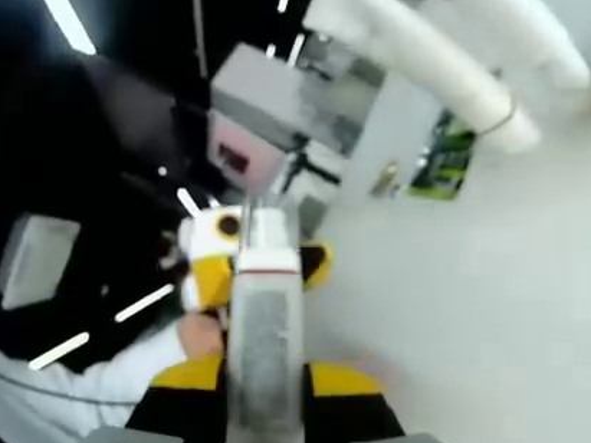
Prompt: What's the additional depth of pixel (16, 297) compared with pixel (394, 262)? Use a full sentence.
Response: The depth gap between pixel (394, 262) and the farther pixel (16, 297) is 69 in.

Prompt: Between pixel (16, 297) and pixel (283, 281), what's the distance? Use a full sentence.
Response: Pixel (283, 281) lies at a distance from pixel (16, 297) of about 137 in.

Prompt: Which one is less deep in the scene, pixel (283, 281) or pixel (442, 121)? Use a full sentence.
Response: Between pixel (283, 281) and pixel (442, 121), the one more in the foreground is pixel (283, 281).

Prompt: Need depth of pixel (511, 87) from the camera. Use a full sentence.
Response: From the lens, pixel (511, 87) is about 9 in away.

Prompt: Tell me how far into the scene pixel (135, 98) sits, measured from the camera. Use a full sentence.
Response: From the viewpoint of this photo, pixel (135, 98) is 27 in away.

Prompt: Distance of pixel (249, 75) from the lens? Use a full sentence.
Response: The camera is separated from pixel (249, 75) by 170 in.

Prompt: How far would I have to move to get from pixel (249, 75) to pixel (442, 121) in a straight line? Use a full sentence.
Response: The real-world distance between pixel (249, 75) and pixel (442, 121) is approximately 181 in.

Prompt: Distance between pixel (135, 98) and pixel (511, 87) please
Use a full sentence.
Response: The vector from pixel (135, 98) to pixel (511, 87) has a length of 32 in.

